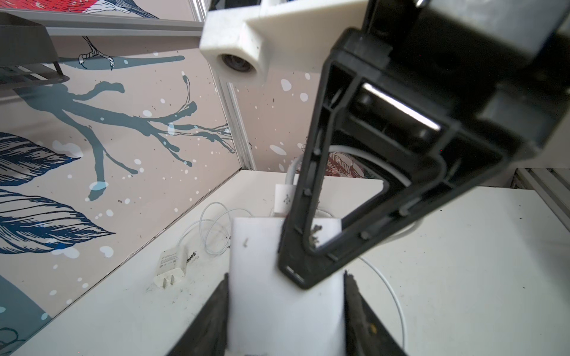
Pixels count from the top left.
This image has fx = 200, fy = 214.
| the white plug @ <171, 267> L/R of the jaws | Left. |
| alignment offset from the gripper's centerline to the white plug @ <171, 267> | Left: 7.6 in, down: 8.0 in. |
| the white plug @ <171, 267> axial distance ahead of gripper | 7.2 in. |
